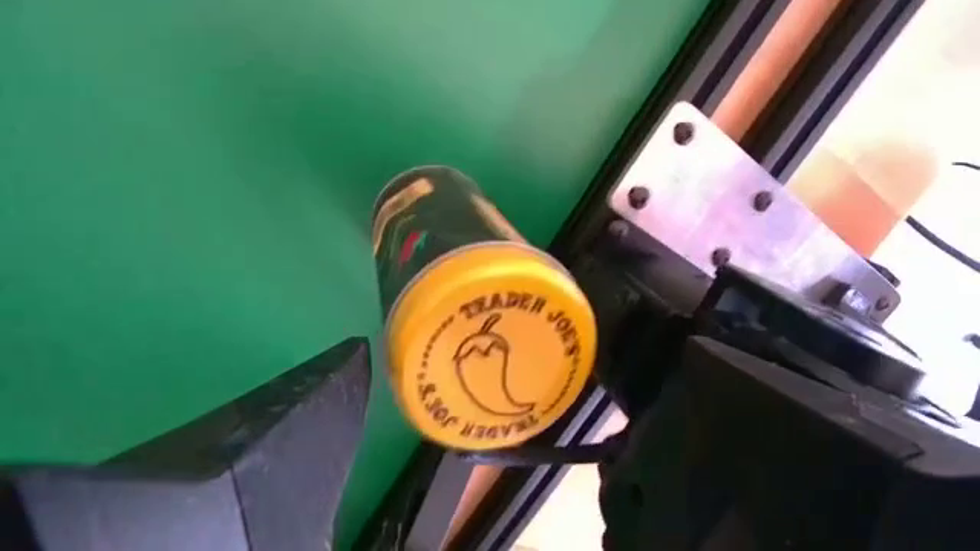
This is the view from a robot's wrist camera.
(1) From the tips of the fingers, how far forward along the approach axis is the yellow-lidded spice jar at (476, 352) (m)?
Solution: 0.011 m
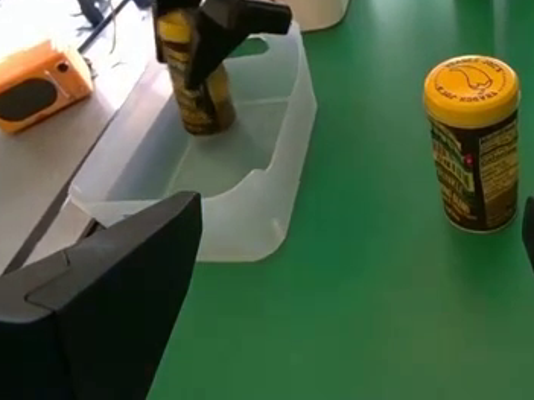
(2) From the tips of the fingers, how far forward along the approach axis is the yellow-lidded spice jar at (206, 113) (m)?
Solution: 0.320 m
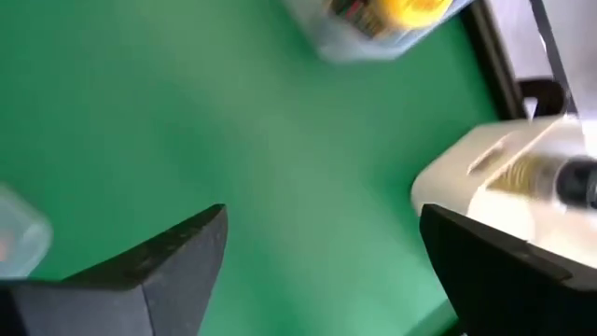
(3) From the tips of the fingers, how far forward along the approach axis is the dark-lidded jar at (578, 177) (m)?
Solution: 0.136 m
